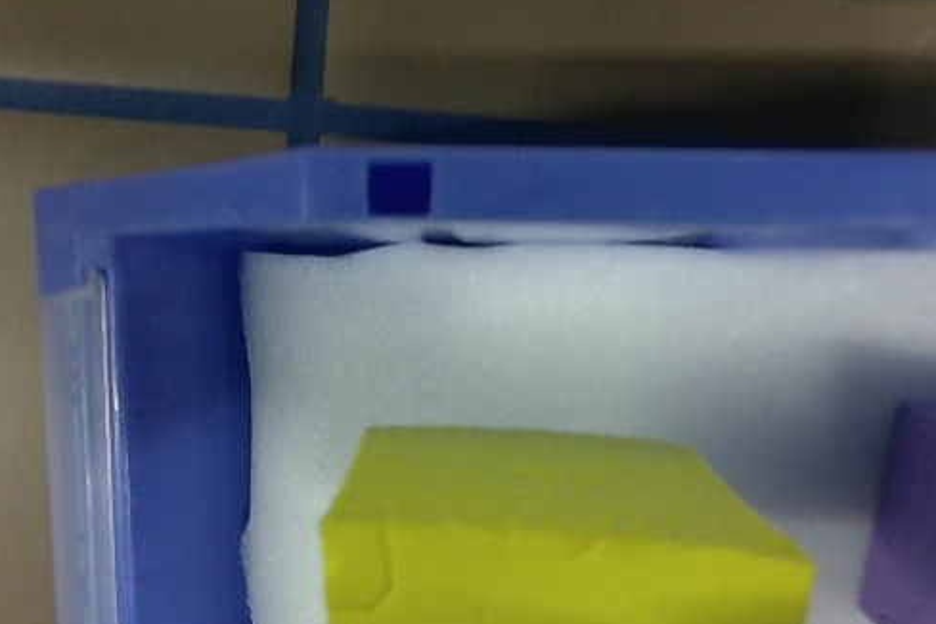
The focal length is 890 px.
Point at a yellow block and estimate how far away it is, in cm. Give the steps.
Pixel: (557, 607)
Edges: (328, 609), (806, 609)
Span in pixels = 806 − 328 = 478 px
Physical span ≈ 5.8 cm
Distance from the camera = focal length × physical span ÷ span in pixels = 890 × 5.8 ÷ 478 = 10.8 cm
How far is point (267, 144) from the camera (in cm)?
27.6
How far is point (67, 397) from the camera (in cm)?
22.0
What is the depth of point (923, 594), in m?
0.217
